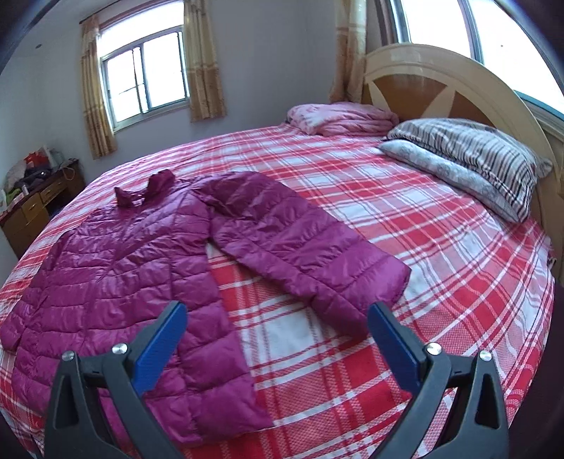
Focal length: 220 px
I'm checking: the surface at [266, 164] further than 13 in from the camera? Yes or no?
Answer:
Yes
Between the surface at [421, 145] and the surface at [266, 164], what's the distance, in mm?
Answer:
About 498 mm
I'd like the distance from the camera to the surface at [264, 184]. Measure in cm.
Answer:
About 39.4 cm
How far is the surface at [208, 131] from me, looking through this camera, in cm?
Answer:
About 197.4 cm
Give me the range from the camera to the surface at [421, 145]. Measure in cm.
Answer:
About 51.1 cm
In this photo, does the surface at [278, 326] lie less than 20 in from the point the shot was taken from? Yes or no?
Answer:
Yes
